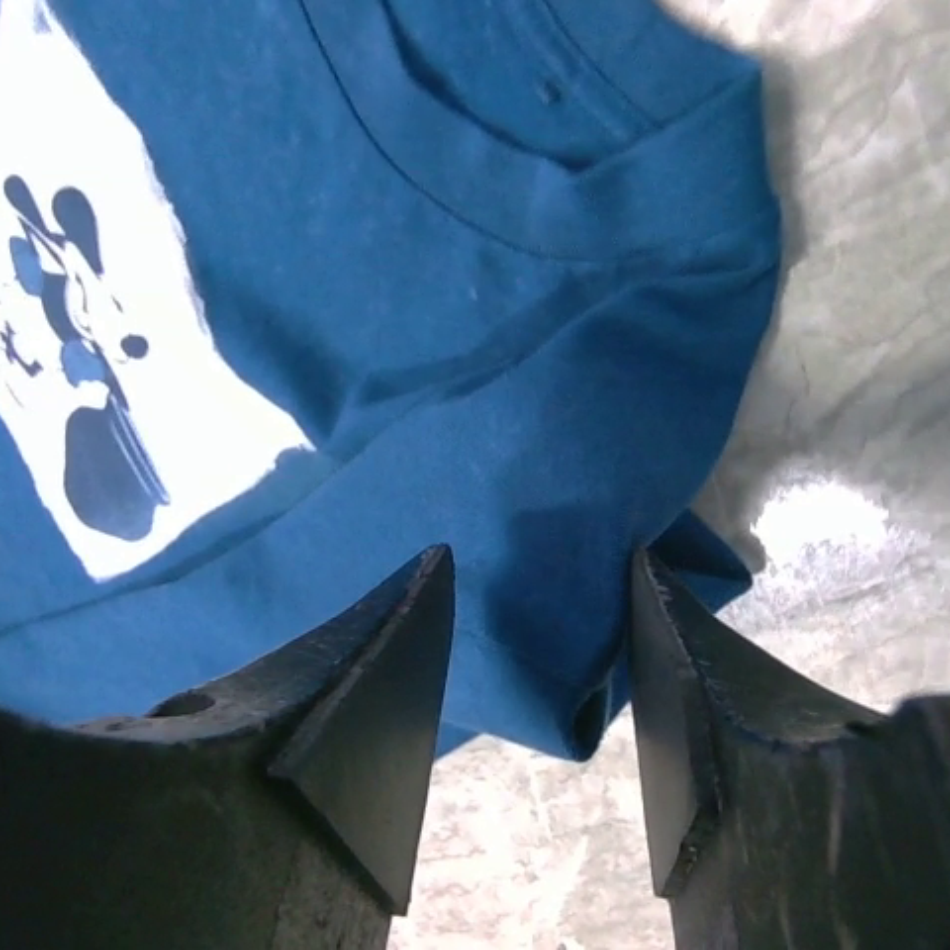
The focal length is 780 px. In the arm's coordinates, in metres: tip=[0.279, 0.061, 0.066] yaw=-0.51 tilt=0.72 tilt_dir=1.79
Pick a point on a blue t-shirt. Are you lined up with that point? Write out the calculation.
Blue t-shirt: pixel (307, 291)
Spot straight below the gripper: (575, 538)
Gap right in the picture: about -0.111 m
Gap up in the picture: about 0.039 m
Picture right, in the arm's axes = (cos(yaw), sin(yaw)) = (cos(-0.51), sin(-0.51)) = (0.873, -0.488)
Picture up, in the arm's axes = (-sin(yaw), cos(yaw)) = (0.488, 0.873)
Move = gap right * picture right + gap up * picture up = -0.111 * (0.873, -0.488) + 0.039 * (0.488, 0.873) = (-0.078, 0.088) m
New position = tip + move = (0.279, 0.061) + (-0.078, 0.088) = (0.201, 0.149) m
Length of the move = sqrt((-0.078)^2 + 0.088^2) = 0.118 m
Lined up (within 0.02 m)? 0.118 >= 0.02, so no
